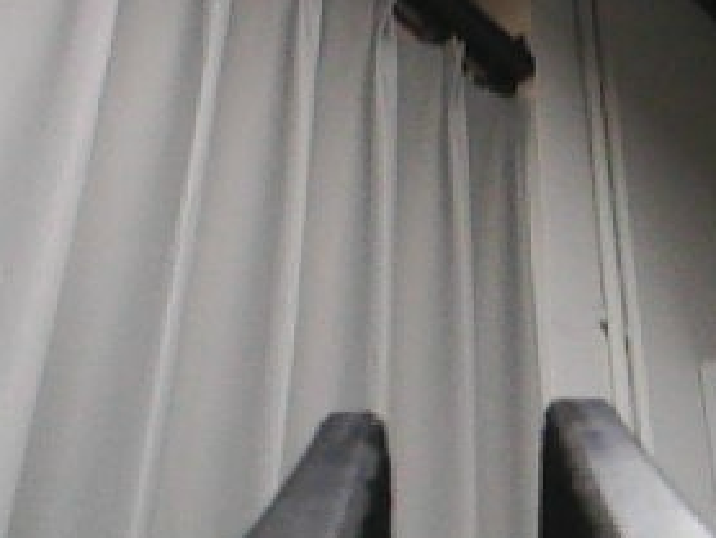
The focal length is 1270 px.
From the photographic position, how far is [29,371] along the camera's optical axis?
3.613ft

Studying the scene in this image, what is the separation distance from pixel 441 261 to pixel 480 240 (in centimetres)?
10.3

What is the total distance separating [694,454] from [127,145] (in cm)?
85.9

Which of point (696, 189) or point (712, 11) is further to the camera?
point (712, 11)

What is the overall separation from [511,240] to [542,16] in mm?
455

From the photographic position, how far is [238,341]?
4.414 ft

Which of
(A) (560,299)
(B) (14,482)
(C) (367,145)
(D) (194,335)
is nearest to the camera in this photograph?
(B) (14,482)

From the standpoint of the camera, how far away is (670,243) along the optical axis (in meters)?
2.05

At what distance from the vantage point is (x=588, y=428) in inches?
4.30

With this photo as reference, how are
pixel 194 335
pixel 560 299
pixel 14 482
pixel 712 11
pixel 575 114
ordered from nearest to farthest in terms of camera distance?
pixel 14 482 → pixel 194 335 → pixel 560 299 → pixel 575 114 → pixel 712 11

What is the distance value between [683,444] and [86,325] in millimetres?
842

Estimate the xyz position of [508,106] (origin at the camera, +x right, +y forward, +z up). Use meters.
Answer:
(0.232, 1.948, 0.251)

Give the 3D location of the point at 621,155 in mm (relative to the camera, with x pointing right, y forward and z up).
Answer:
(433, 2063, 185)

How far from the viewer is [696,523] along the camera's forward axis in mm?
93

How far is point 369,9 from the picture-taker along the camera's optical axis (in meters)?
1.76

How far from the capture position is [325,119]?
1616 millimetres

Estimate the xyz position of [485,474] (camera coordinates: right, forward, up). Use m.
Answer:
(0.157, 1.588, -0.253)

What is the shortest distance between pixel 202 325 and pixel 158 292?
0.07 m

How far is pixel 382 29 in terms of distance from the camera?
1.75 m

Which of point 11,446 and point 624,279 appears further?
point 624,279

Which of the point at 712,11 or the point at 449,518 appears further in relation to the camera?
the point at 712,11

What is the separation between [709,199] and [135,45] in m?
1.19

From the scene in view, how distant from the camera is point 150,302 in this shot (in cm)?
125.9
